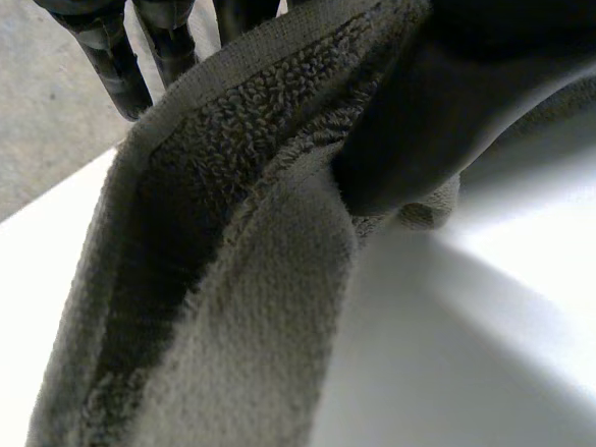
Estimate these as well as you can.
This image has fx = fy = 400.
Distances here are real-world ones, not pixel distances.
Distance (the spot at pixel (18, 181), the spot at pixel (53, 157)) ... 5.8 centimeters
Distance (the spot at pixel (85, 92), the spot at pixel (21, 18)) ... 10.8 centimeters
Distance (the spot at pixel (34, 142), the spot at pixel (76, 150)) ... 5.4 centimeters
